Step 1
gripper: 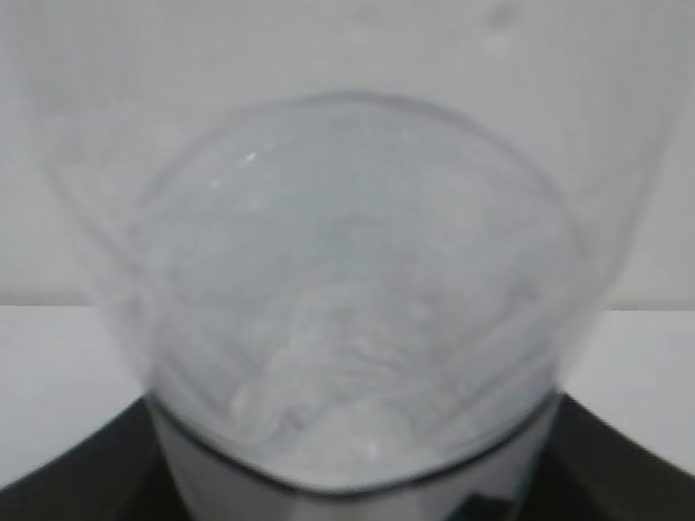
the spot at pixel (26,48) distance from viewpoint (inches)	14.8
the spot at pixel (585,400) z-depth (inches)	16.3
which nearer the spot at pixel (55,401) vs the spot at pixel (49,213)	spot at pixel (55,401)
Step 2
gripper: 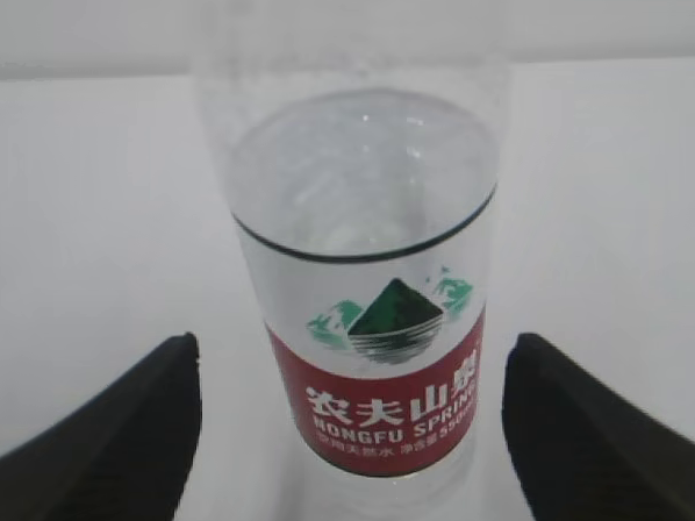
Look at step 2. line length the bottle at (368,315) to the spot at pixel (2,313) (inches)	9.2
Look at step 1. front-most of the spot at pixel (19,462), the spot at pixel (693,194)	spot at pixel (19,462)
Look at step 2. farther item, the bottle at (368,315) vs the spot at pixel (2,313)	spot at pixel (2,313)
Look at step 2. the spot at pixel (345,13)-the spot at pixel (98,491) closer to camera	spot at pixel (98,491)
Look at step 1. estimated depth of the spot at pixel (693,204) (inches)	18.0
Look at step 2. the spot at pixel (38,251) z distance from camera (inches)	12.2
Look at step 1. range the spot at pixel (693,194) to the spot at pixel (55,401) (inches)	20.1
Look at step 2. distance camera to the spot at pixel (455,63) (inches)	16.3
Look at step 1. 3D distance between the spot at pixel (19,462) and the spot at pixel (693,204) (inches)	20.7
